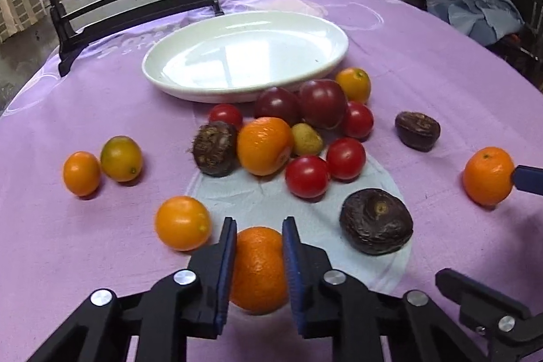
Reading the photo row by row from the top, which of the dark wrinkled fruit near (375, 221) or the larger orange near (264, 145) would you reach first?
The larger orange.
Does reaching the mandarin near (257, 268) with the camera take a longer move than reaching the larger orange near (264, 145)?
No.
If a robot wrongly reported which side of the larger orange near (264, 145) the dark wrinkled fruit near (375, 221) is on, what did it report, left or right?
Left.
